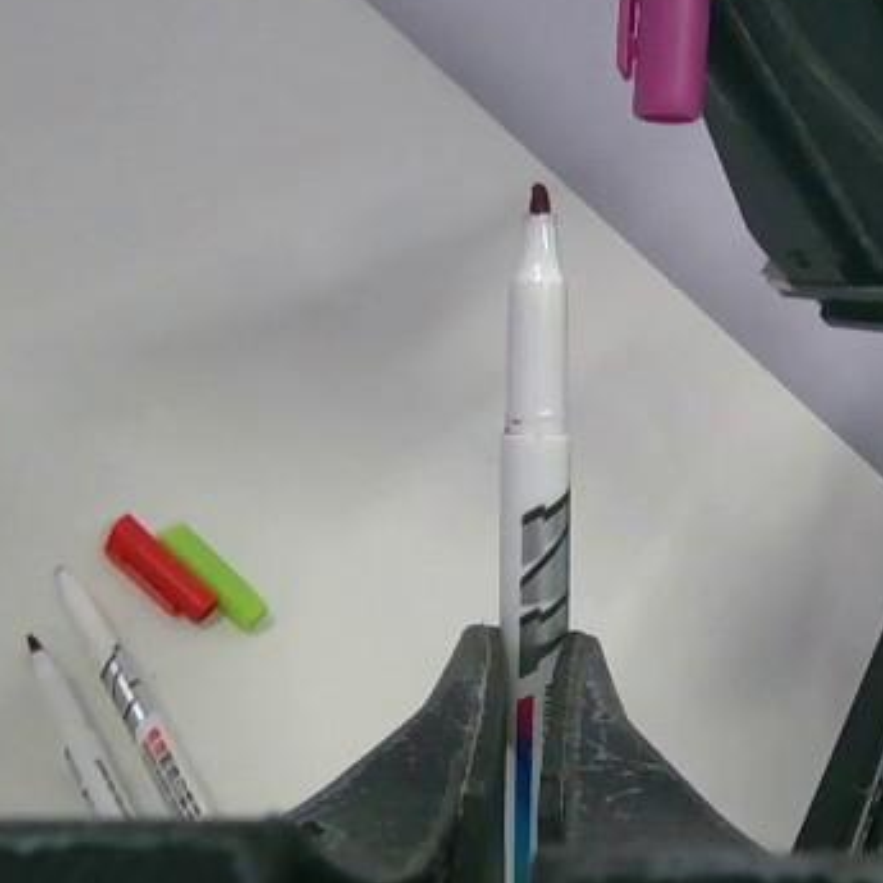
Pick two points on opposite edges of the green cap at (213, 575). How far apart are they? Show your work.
True size ~ 4.4 cm
Edge pixels: (167, 529), (261, 623)
Size in pixels = sqrt((261 - 167)**2 + (623 - 529)**2) = 133 px
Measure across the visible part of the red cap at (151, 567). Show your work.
True size ~ 4.2 cm
Edge pixels: (110, 529), (206, 617)
Size in pixels = sqrt((206 - 110)**2 + (617 - 529)**2) = 130 px
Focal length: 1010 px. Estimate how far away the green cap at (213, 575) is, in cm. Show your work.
Depth = focal length * true size / size in pixels = 1010 * 4.4 / 133 = 33.4 cm
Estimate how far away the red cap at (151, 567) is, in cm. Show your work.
Depth = focal length * true size / size in pixels = 1010 * 4.2 / 130 = 32.6 cm
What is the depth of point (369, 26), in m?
0.65
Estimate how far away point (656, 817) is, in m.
0.08
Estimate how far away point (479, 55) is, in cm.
68.9
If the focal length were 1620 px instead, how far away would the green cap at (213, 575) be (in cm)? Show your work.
Depth = focal length * true size / size in pixels = 1620 * 4.4 / 133 = 53.6 cm
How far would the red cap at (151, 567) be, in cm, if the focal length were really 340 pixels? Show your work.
Depth = focal length * true size / size in pixels = 340 * 4.2 / 130 = 11.0 cm
